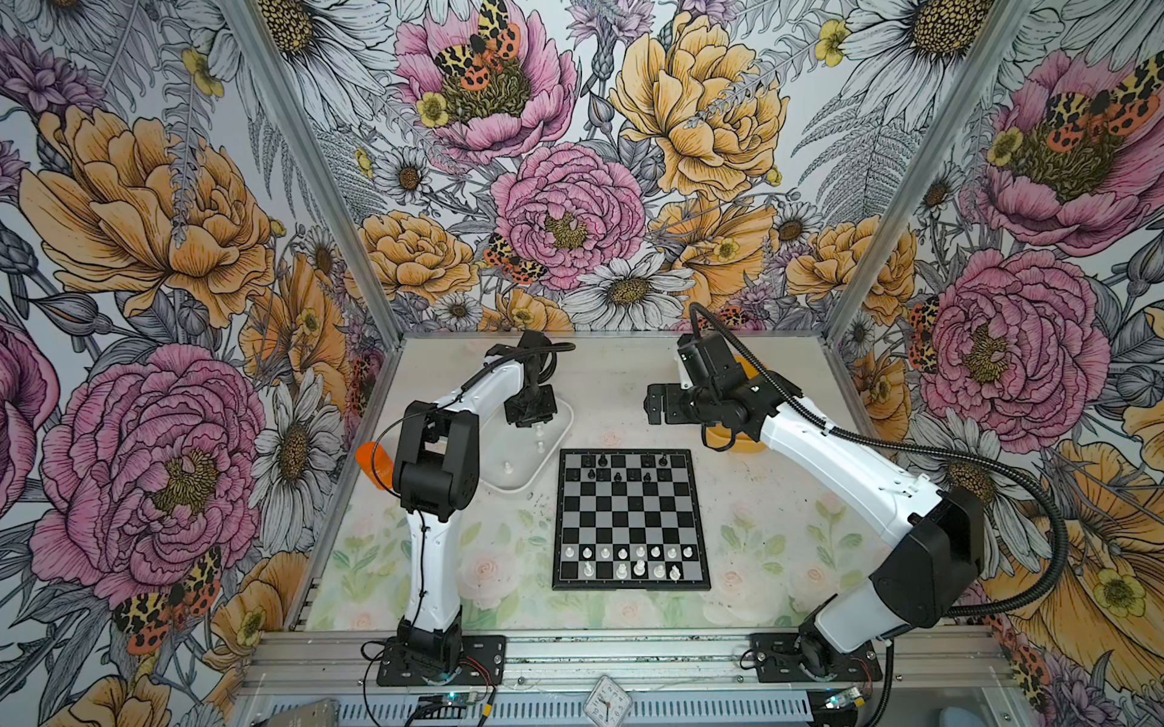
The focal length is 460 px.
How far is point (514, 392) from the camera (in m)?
0.738
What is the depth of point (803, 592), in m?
0.836
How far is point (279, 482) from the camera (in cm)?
82.7
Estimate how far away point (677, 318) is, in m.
1.258
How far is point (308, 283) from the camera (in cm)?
91.5
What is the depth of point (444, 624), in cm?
64.3
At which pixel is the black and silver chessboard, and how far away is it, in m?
(638, 525), 0.888 m
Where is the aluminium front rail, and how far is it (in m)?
(687, 661), 0.766 m
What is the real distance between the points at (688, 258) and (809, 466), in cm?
70.0
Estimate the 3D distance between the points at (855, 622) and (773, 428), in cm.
28.0
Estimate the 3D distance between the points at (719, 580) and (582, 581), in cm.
24.9
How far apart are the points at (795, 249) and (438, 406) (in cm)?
91.3
